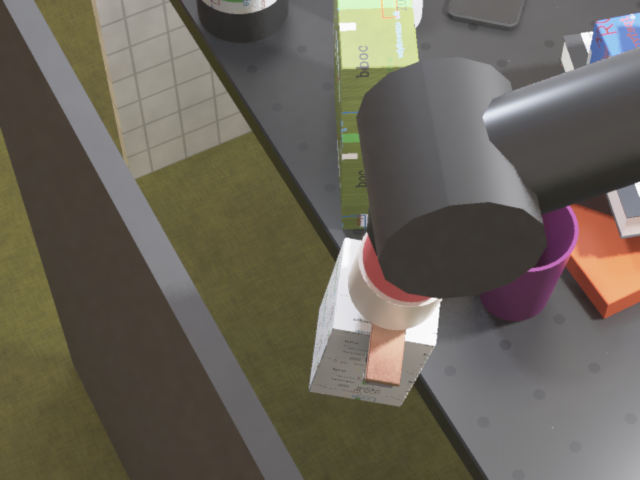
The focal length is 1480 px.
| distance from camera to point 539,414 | 4 feet |
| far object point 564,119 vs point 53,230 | point 53,230 |
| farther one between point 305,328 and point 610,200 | point 305,328 |
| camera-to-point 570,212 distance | 4 feet |
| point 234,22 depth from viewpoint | 5 feet |
